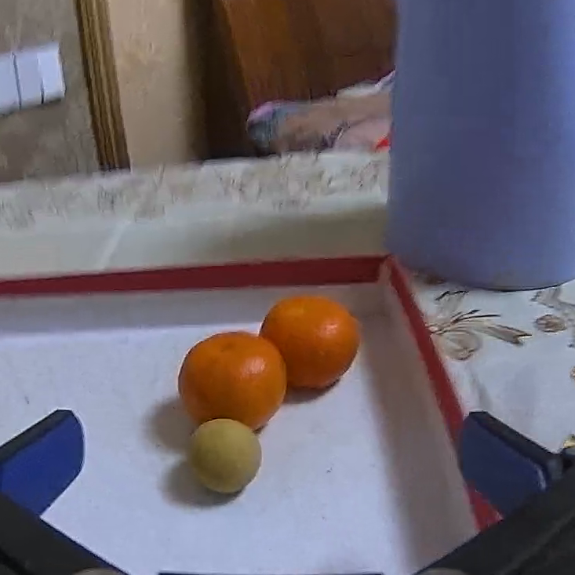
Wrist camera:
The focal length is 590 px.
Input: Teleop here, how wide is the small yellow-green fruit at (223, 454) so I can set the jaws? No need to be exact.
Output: 3 centimeters
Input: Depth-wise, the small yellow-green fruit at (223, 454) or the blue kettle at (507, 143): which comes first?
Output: The small yellow-green fruit
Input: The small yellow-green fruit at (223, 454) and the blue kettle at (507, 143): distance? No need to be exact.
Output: 23 centimeters
